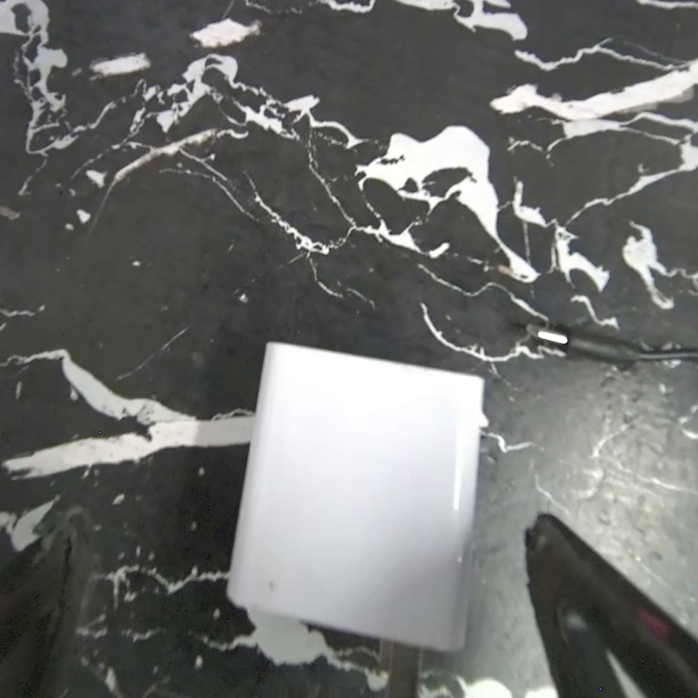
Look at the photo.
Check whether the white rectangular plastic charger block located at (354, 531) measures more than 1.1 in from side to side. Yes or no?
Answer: Yes.
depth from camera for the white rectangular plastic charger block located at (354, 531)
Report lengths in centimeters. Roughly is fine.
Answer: 9 cm.
